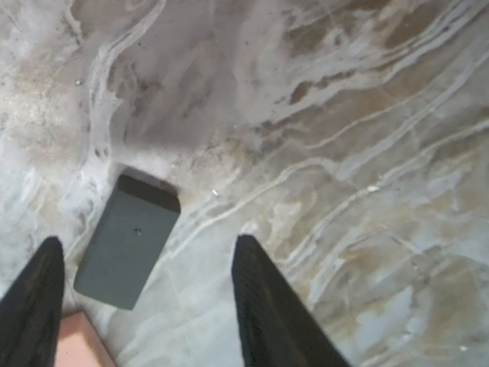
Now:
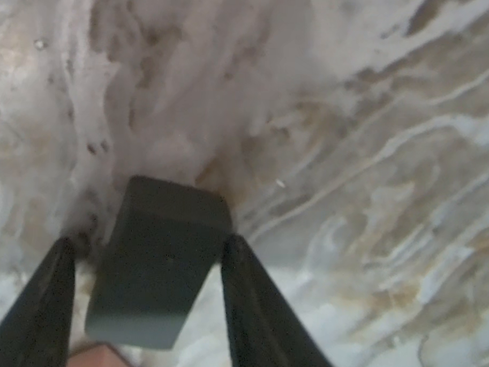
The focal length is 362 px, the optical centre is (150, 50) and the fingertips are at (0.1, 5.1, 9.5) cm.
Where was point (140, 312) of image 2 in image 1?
[113, 274]
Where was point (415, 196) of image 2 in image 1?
[302, 213]
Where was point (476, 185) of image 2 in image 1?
[340, 209]
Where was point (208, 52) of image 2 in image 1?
[174, 99]
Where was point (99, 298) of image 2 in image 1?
[85, 267]
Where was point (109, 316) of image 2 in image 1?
[90, 280]
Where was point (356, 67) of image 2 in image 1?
[261, 119]
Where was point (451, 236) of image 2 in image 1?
[328, 247]
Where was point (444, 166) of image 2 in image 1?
[319, 193]
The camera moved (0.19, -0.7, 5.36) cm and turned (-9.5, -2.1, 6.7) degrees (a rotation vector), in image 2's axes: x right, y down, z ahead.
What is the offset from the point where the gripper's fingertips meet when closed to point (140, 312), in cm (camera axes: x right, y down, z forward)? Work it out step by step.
In image 1: (113, 274)
Lens distortion: small
Corrected for the turn = (113, 274) rotated by (9.5, 2.1, -6.7) degrees = (150, 200)
Parallax in y = 200 − 312 = -112 px
Pixels from centre = 200 − 50 = 150 px
Depth = (focal length × move down − pixels from centre × move ahead) ÷ parallax = (362 × (-0.7) − 150 × 5.36) ÷ (-112) = (-253.4 − 804) ÷ (-112) = -1057.4 ÷ (-112) = 9.4 cm
Right of the camera ≈ -0.3 cm
Down from the camera ≈ 6.4 cm
Offset = (right, down, depth) − fingertips = (-0.3, 6.4, 9.4) − (0.1, 5.1, 9.5) = (-0.4, 1.3, -0.1) cm
Between the fingers? maybe
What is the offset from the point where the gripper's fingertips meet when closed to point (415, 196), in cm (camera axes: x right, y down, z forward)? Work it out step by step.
In image 1: (302, 213)
Lens distortion: small
Corrected for the turn = (302, 213) rotated by (9.5, 2.1, -6.7) degrees = (323, 129)
Parallax in x = 323 − 415 = -92 px
Pixels from centre = 323 − 150 = 173 px
Depth = (focal length × move right − pixels from centre × move ahead) ÷ parallax = (362 × 0.19 − 173 × 5.36) ÷ (-92) = (68.78 − 927.28) ÷ (-92) = -858.5 ÷ (-92) = 9.3 cm
Right of the camera ≈ 6.9 cm
Down from the camera ≈ 3.5 cm
Offset = (right, down, depth) − fingertips = (6.9, 3.5, 9.3) − (0.1, 5.1, 9.5) = (6.8, -1.6, -0.2) cm
Between the fingers? no
